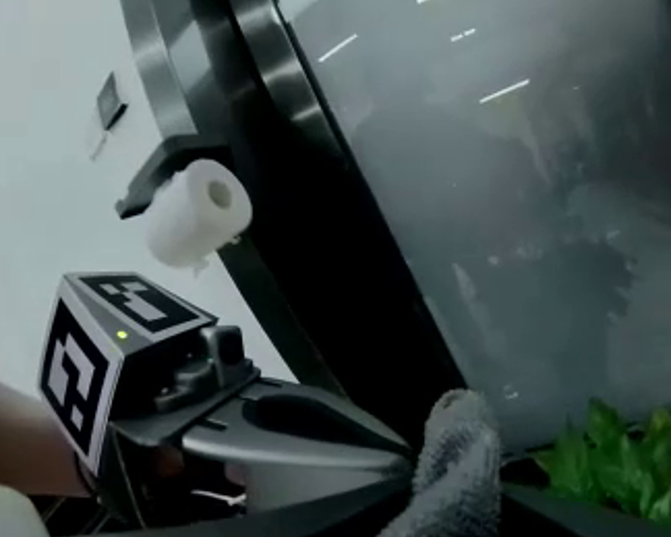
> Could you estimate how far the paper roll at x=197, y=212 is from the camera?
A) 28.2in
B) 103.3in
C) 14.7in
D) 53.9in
C
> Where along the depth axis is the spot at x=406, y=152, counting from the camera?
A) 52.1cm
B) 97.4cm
A
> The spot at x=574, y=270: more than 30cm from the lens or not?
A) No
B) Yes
B
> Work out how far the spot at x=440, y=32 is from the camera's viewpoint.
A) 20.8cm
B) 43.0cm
B
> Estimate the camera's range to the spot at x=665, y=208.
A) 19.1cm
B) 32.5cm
B
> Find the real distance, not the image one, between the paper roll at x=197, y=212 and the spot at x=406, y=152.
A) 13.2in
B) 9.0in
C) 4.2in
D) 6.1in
A
